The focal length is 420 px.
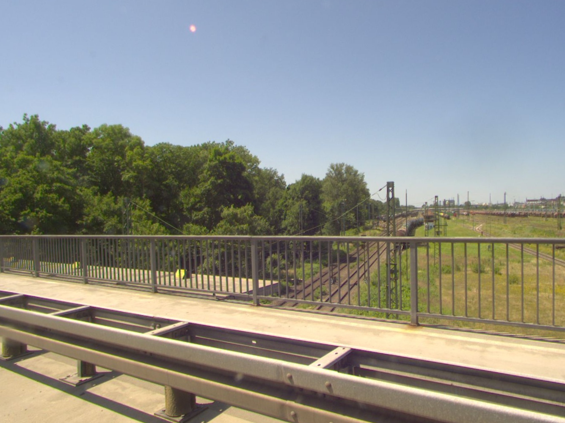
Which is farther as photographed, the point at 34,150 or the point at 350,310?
the point at 34,150

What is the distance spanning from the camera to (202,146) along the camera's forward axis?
264 feet

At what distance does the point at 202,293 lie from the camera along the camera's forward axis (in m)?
7.17

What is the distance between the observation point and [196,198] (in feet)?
227

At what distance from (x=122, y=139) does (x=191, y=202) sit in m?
14.1

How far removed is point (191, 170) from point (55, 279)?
68700 mm

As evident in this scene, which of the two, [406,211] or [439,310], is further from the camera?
[406,211]

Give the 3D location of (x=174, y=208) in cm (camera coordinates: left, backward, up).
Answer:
(1777, -6968, 33)

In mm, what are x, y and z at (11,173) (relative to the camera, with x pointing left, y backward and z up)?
(29284, -46537, 3903)

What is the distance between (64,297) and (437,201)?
61.0 meters

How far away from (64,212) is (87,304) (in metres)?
42.6

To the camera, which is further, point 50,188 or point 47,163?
point 47,163

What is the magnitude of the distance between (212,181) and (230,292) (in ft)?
203

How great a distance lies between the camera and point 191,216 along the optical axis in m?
68.0

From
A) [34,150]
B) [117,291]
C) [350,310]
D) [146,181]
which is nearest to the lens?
[117,291]

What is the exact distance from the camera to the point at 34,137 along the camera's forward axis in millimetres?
59912

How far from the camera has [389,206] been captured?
76.2 feet

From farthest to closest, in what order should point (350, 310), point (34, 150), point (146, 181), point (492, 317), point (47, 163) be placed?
1. point (146, 181)
2. point (34, 150)
3. point (47, 163)
4. point (350, 310)
5. point (492, 317)

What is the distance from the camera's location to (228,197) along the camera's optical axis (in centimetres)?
6744

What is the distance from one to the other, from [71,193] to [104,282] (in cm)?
4509

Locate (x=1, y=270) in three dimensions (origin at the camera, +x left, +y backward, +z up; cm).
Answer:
(778, -1187, -160)

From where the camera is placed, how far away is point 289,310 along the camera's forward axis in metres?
42.3

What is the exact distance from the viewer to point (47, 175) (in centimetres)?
4928
